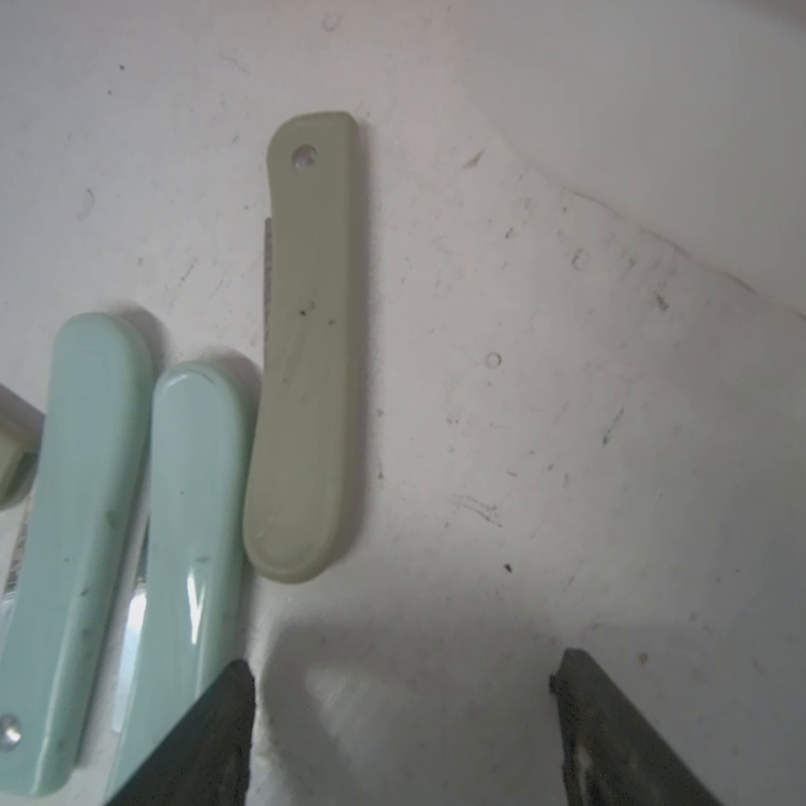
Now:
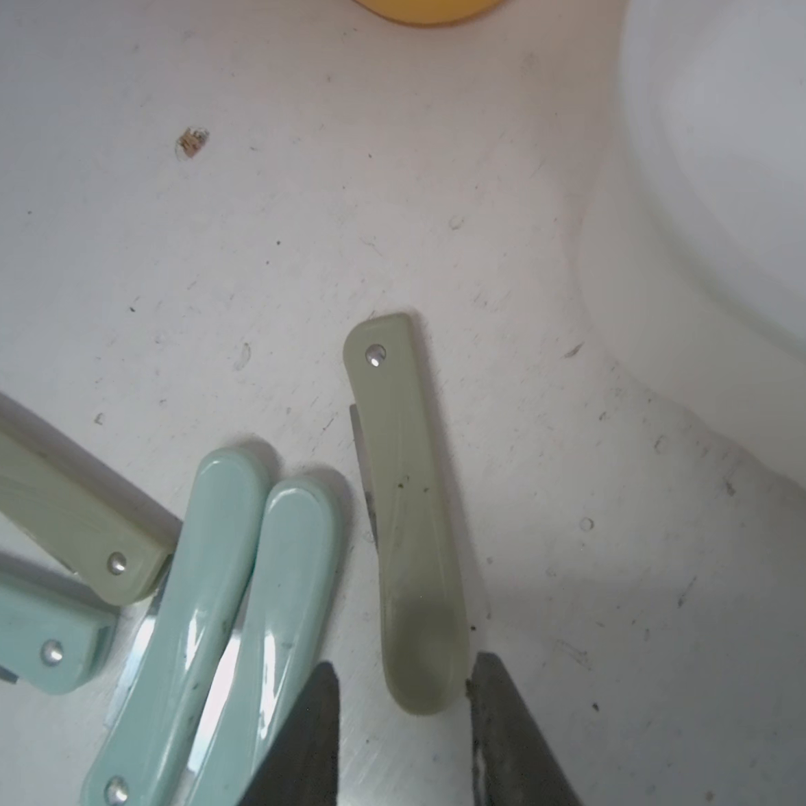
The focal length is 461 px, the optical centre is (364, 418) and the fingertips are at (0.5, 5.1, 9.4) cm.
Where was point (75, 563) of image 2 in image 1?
out of view
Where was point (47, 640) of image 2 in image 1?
out of view
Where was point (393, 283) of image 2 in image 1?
[258, 101]
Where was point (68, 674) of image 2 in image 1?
out of view
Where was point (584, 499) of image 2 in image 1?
[490, 331]
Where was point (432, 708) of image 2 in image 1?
[300, 574]
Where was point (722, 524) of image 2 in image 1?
[653, 346]
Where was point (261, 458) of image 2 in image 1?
[124, 318]
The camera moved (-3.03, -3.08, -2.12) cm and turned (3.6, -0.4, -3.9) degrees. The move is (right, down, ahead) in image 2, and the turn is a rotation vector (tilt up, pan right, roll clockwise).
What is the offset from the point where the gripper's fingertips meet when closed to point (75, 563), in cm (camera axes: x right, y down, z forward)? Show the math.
In image 1: out of view, so can't triangulate
Estimated depth ≈ 13.0 cm
Right of the camera ≈ -8.2 cm
Down from the camera ≈ 3.8 cm
From the fingertips = (right, down, depth) - fingertips = (-8.2, 3.8, 13.0) - (0.5, 5.1, 9.4) = (-8.7, -1.3, 3.6) cm
Between the fingers? no
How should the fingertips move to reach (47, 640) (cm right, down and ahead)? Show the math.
In image 1: out of view, so can't triangulate
Estimated depth ≈ 12.6 cm
Right of the camera ≈ -8.7 cm
Down from the camera ≈ 5.7 cm
From the fingertips = (right, down, depth) - fingertips = (-8.7, 5.7, 12.6) - (0.5, 5.1, 9.4) = (-9.2, 0.6, 3.2) cm
Between the fingers? no
